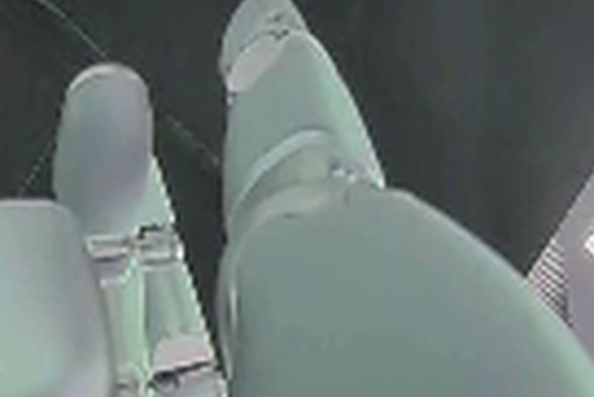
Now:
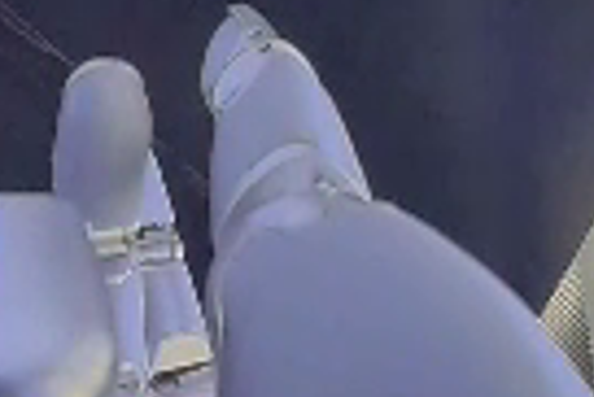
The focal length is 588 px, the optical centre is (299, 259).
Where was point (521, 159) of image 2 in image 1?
[506, 132]
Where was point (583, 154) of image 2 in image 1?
[567, 131]
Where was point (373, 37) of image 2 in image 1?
[362, 1]
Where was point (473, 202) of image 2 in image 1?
[456, 172]
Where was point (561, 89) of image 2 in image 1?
[548, 65]
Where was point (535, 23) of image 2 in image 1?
out of view
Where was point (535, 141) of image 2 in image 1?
[519, 115]
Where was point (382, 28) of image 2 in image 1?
out of view
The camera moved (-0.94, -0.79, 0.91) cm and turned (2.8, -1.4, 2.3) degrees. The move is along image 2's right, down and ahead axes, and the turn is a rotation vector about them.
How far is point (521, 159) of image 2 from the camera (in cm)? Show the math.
In image 1: (506, 132)
Lens distortion: too large to triangulate
Depth ≈ 126.5 cm
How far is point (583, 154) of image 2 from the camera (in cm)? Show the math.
In image 1: (567, 131)
Lens distortion: too large to triangulate
Depth ≈ 126.9 cm
